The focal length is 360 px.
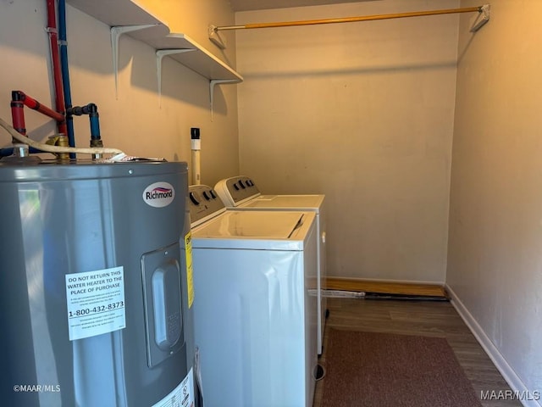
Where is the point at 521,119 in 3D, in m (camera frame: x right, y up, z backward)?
(1.25, 0.42, -1.80)

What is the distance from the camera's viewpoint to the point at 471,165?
2533mm

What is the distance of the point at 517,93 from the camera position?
1845 millimetres

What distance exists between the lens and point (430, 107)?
2996 mm

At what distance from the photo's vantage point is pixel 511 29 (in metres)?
1.93

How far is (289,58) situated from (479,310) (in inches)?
96.1

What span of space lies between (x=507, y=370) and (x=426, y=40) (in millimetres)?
2438

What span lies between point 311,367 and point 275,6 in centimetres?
284

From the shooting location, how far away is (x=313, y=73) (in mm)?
3131

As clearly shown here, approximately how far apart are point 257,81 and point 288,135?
554 mm

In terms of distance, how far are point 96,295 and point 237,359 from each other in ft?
2.84

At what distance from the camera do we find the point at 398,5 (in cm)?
295

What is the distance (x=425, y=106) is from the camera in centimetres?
300

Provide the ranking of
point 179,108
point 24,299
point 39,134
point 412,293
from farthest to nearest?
1. point 412,293
2. point 179,108
3. point 39,134
4. point 24,299

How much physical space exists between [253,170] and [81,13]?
2151mm

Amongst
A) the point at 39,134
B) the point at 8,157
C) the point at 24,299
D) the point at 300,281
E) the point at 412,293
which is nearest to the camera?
the point at 24,299

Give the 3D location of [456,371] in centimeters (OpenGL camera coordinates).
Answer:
(103, -93, -200)

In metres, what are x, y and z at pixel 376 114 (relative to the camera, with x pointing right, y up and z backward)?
(0.90, 0.76, -3.08)

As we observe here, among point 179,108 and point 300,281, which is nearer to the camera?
point 300,281

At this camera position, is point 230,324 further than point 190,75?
No

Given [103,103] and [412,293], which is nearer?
[103,103]

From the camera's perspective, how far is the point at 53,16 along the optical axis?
1121 mm

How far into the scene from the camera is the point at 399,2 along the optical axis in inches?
116
